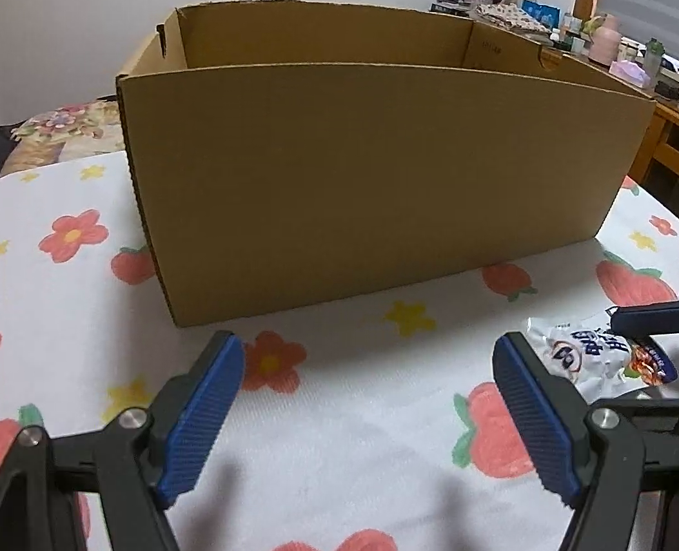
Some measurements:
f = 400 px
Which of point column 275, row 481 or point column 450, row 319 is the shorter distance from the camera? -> Point column 275, row 481.
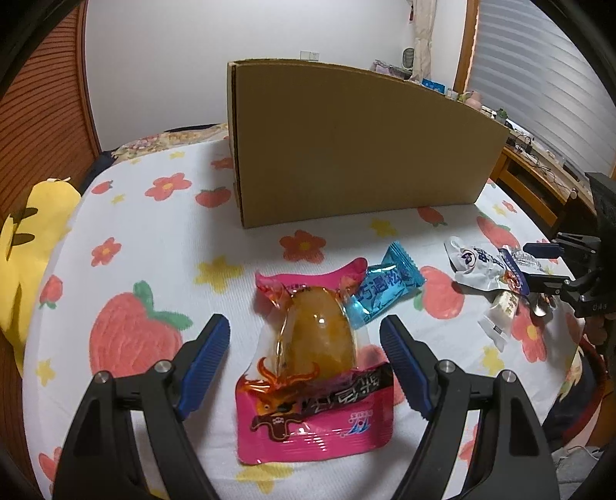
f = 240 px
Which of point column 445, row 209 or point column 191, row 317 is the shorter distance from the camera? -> Point column 191, row 317.
